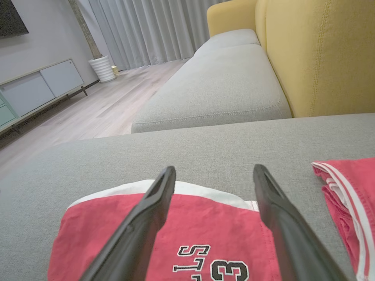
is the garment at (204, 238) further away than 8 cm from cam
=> Yes.
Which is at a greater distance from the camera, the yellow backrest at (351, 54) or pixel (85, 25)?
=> Pixel (85, 25) is the farther one.
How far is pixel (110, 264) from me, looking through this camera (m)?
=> Roughly 0.058 m.
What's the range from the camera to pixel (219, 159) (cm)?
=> It's about 32.8 cm away.
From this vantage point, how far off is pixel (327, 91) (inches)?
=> It's about 17.5 in away.
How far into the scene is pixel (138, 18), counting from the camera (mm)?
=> I'd estimate 3624 mm.
